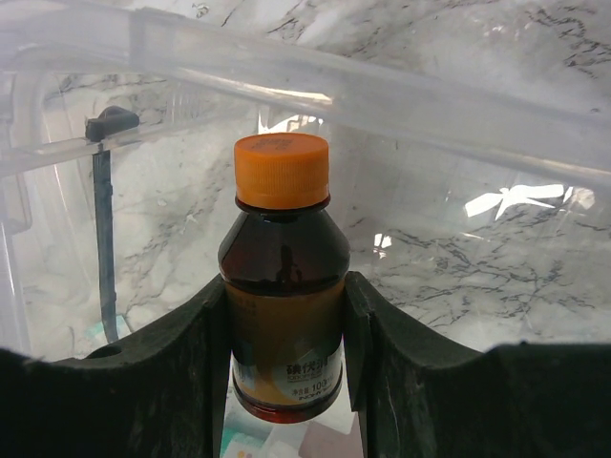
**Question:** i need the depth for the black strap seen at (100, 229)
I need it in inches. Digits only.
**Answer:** 9.3

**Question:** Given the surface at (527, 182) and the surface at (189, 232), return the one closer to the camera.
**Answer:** surface at (527, 182)

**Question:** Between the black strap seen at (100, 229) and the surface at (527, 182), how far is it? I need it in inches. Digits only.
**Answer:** 9.4

